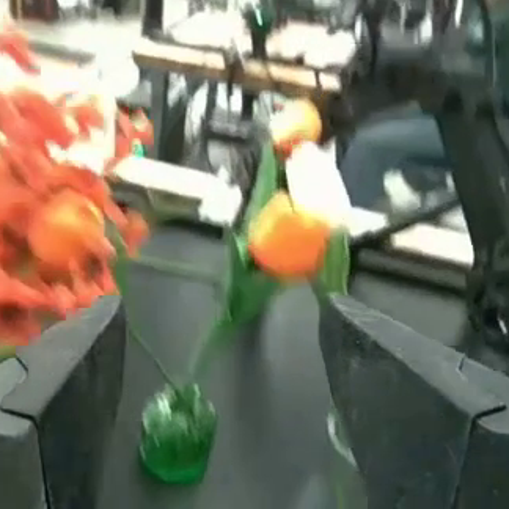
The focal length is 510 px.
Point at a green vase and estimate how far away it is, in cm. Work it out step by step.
Position in the image: (176, 415)
Opposite edges: (142, 434), (214, 434)
Apparent span = 214 − 142 = 72 px
Real span ≈ 6.4 cm
Depth = focal length × real span / apparent span = 510 × 6.4 / 72 = 45.3 cm
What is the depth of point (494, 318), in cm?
36.2
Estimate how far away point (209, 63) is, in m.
1.73
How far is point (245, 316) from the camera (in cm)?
31.9
